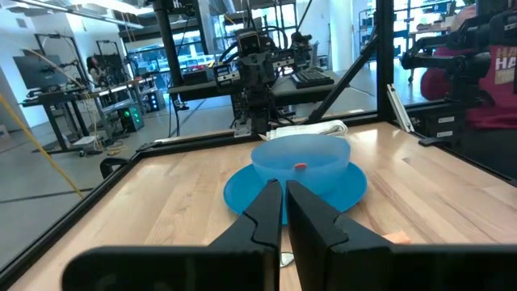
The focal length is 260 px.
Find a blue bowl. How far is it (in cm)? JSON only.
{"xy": [308, 149], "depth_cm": 51.6}
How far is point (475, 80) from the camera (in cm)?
74.5
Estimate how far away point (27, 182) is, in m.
3.08
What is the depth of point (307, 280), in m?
0.08
